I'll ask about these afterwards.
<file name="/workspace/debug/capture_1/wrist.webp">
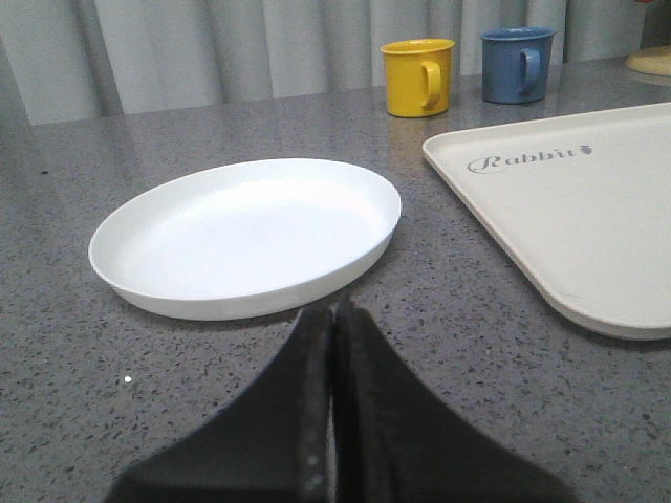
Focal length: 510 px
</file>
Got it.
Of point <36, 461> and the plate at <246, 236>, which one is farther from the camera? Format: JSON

{"estimate": "plate at <246, 236>"}

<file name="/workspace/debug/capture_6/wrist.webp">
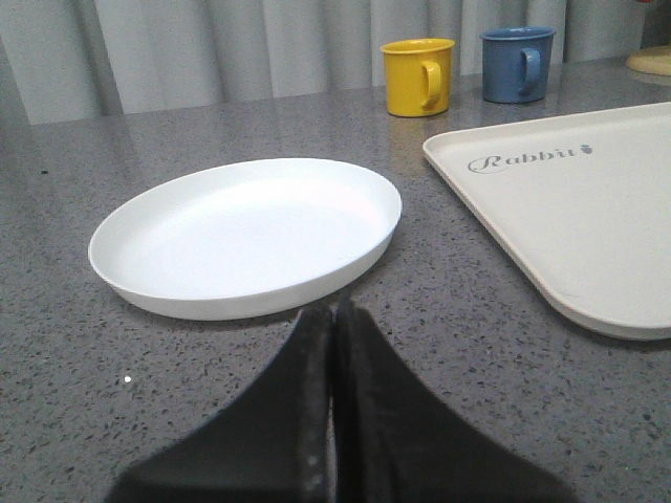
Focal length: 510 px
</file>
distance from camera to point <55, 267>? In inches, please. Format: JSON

{"estimate_in": 12.8}

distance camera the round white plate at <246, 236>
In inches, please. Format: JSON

{"estimate_in": 13.2}

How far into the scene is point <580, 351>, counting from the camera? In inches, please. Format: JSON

{"estimate_in": 8.3}

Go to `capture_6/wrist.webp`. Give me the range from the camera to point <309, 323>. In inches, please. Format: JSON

{"estimate_in": 4.4}

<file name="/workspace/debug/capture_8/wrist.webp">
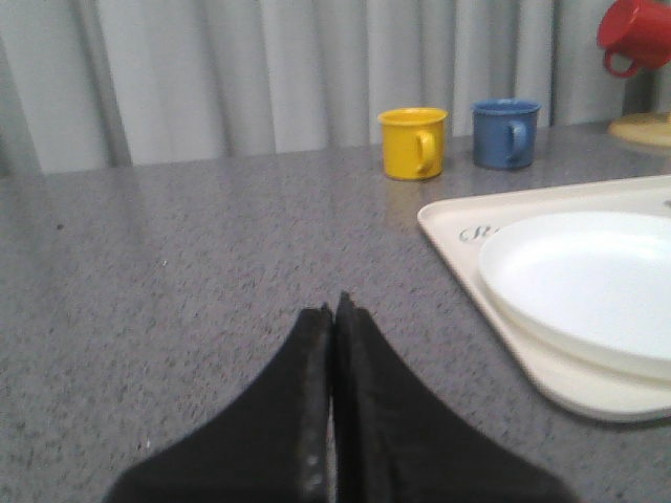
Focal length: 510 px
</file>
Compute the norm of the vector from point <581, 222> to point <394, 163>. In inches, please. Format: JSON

{"estimate_in": 9.2}

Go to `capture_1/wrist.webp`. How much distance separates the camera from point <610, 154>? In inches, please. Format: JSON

{"estimate_in": 15.5}

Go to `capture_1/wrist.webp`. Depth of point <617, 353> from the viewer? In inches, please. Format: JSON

{"estimate_in": 8.2}

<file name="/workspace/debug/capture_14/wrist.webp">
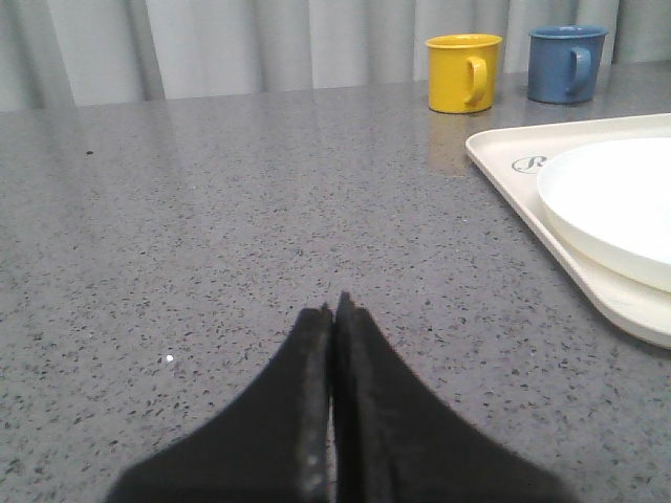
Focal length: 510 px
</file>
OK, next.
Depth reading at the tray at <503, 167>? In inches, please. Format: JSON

{"estimate_in": 15.5}

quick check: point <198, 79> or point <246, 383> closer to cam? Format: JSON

{"estimate": "point <246, 383>"}

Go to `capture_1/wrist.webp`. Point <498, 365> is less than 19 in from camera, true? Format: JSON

{"estimate": true}

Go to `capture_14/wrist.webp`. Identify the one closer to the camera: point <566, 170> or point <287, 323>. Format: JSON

{"estimate": "point <287, 323>"}

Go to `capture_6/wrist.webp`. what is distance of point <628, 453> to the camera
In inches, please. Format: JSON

{"estimate_in": 6.6}

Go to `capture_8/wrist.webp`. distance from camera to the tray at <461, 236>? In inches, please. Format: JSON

{"estimate_in": 17.0}

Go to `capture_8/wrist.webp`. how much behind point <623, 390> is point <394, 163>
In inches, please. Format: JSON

{"estimate_in": 13.0}

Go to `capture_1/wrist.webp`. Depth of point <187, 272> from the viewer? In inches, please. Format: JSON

{"estimate_in": 11.8}

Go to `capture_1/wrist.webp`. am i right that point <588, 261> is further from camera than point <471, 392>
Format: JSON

{"estimate": true}

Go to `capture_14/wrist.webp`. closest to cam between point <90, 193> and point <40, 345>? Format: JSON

{"estimate": "point <40, 345>"}

